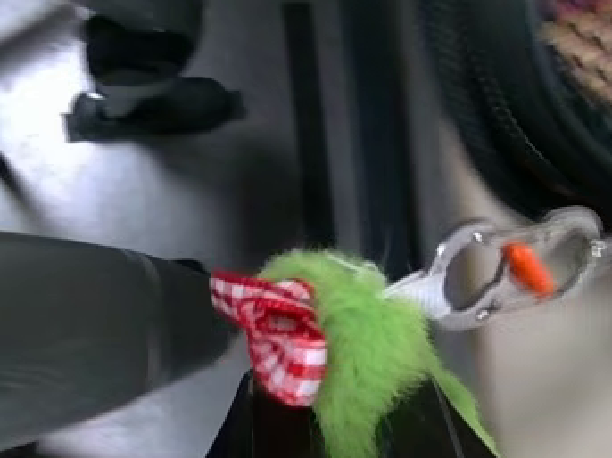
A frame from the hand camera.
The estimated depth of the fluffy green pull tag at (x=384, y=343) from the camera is 0.080m.
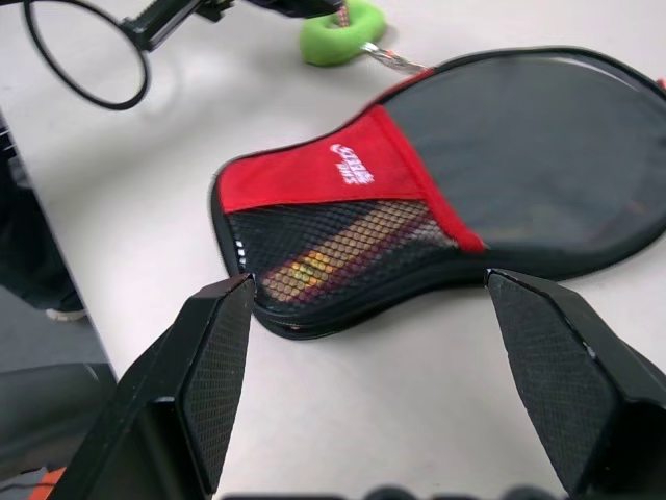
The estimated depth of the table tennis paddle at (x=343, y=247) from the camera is 0.209m.
